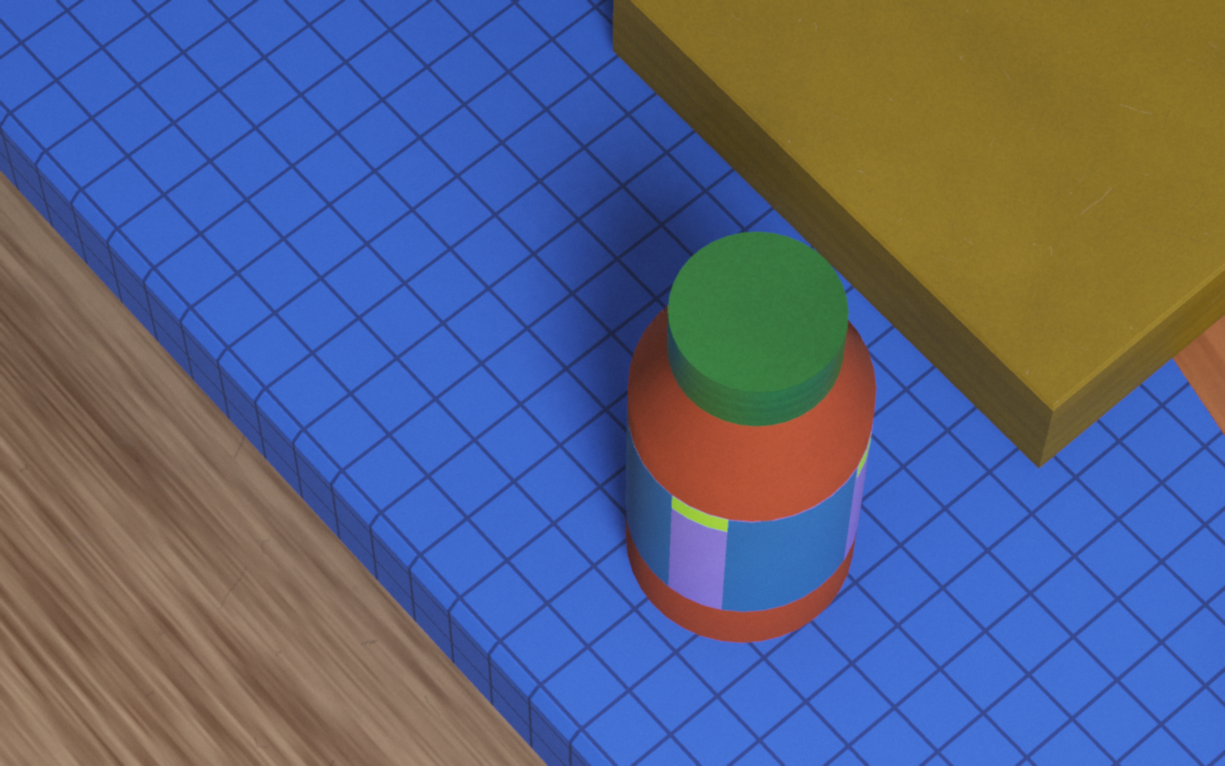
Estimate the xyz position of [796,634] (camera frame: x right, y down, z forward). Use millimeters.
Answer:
(34, 47, 704)

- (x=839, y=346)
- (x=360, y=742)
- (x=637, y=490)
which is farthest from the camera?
(x=360, y=742)

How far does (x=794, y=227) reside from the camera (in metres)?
0.739

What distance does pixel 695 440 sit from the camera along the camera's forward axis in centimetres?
64.1

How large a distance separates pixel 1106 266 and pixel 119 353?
966 millimetres

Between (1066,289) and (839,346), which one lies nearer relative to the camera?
(839,346)

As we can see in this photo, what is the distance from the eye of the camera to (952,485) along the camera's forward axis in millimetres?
717

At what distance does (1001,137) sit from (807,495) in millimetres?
104

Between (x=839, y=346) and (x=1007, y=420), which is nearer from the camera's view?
(x=839, y=346)

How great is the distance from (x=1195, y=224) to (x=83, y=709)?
0.916m

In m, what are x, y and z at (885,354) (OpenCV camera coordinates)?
(0.052, -0.005, 0.729)

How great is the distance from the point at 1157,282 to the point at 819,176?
0.066 meters

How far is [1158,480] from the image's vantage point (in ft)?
2.355

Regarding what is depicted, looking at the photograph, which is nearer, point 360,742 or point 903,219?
point 903,219

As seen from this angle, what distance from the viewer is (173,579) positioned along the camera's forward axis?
5.177 feet

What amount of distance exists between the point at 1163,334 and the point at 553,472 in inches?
4.62

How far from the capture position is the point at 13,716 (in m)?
1.551

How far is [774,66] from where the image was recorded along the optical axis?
0.727m

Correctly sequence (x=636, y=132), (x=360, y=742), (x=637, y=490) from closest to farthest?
(x=637, y=490) → (x=636, y=132) → (x=360, y=742)

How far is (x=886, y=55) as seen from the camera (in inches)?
28.65

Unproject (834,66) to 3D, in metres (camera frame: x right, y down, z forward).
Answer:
(0.042, -0.060, 0.727)

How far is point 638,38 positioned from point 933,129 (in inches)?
2.48

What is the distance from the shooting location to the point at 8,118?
75.2cm
